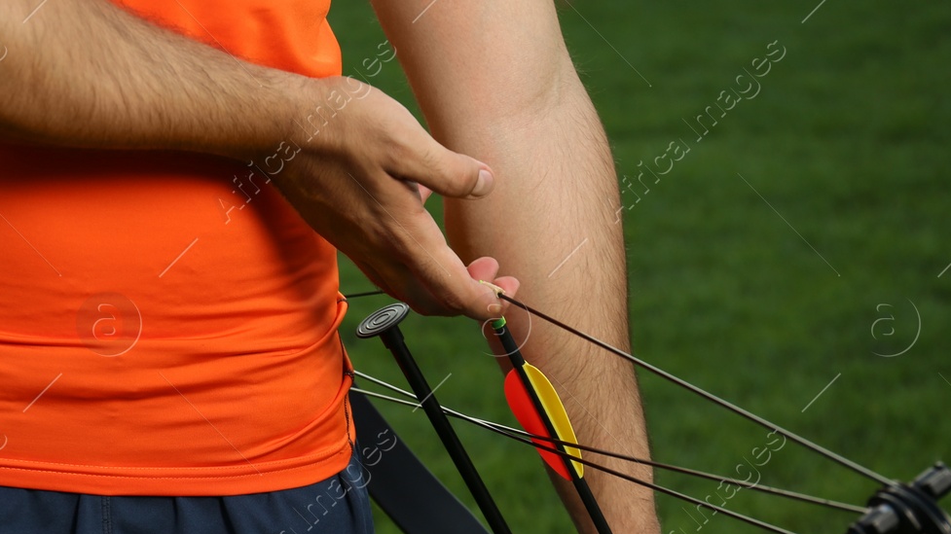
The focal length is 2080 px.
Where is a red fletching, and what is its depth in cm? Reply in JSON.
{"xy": [533, 422], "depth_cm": 118.9}
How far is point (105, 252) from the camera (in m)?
1.036
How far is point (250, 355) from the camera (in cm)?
108.7
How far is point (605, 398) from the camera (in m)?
1.254
